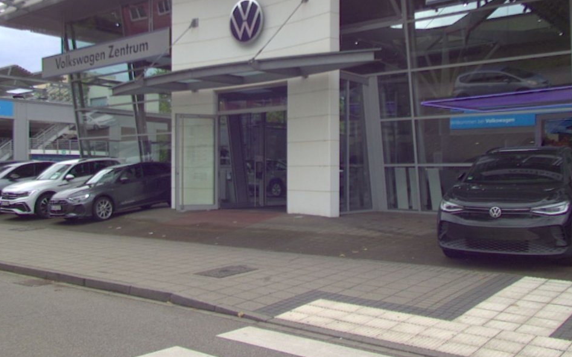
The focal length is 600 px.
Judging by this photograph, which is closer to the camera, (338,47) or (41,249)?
(41,249)

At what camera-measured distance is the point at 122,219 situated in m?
16.2

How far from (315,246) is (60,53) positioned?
570 inches

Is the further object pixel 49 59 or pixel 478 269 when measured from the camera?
pixel 49 59

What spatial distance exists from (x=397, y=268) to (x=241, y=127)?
1005 centimetres

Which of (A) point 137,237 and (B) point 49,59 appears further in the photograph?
(B) point 49,59

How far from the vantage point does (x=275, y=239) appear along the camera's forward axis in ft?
38.7

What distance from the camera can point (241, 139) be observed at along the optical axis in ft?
59.7

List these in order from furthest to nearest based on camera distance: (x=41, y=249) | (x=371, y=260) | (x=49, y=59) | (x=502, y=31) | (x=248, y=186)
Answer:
1. (x=502, y=31)
2. (x=49, y=59)
3. (x=248, y=186)
4. (x=41, y=249)
5. (x=371, y=260)

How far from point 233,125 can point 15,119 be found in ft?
115

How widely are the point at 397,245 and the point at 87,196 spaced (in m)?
8.51

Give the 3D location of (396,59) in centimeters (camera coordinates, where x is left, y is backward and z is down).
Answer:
(-294, -1629, -310)

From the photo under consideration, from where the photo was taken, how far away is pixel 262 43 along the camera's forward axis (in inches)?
585

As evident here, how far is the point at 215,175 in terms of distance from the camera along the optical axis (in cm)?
1574

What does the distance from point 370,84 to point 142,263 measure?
7.74 m

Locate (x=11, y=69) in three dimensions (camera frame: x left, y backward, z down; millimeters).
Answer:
(22570, -47923, -8666)

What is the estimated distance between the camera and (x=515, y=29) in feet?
87.1

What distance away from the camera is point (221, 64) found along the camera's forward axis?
15677 millimetres

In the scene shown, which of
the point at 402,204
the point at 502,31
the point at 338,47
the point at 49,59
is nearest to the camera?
the point at 338,47

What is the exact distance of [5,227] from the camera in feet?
55.4

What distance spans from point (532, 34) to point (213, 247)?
738 inches

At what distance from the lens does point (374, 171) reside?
15.3 m

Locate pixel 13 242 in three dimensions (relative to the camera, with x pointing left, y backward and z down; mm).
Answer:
(6071, -13079, 1385)
